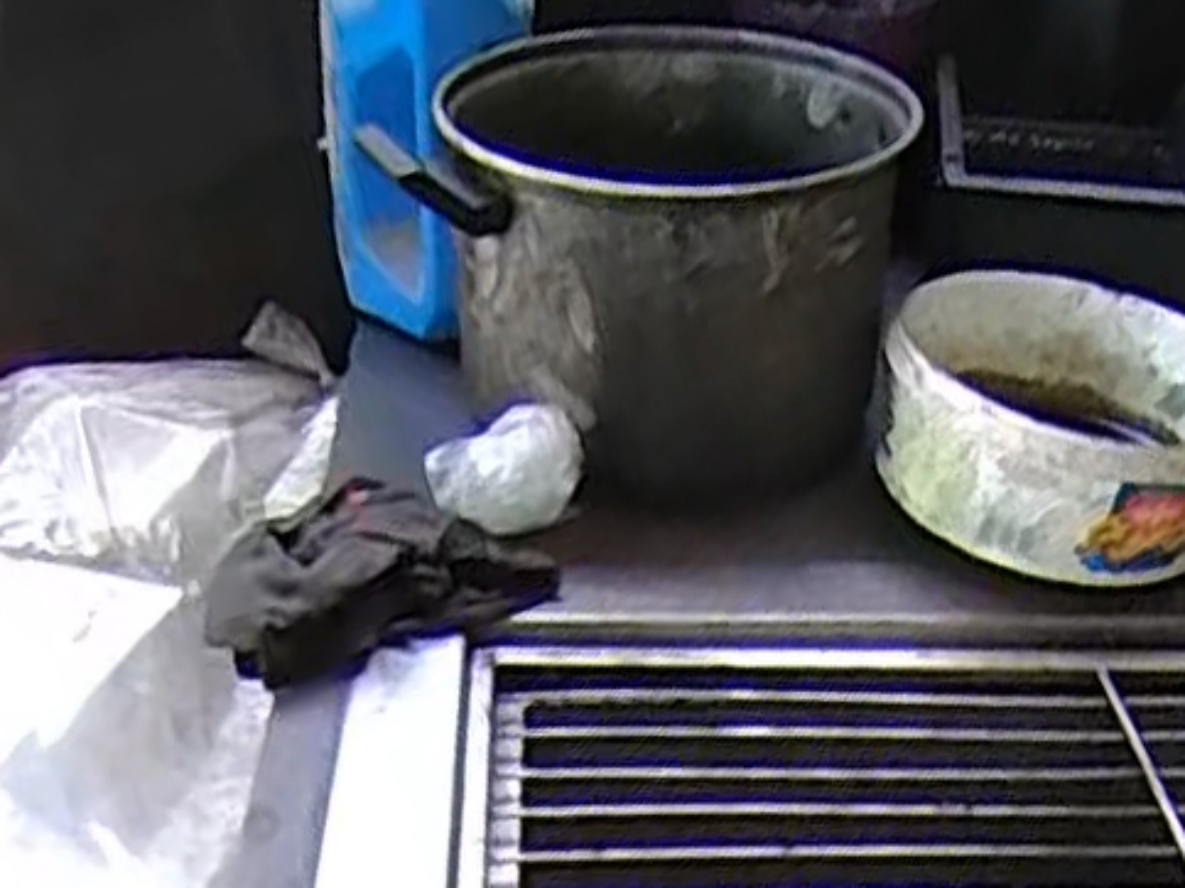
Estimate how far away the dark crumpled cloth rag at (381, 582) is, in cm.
74.6
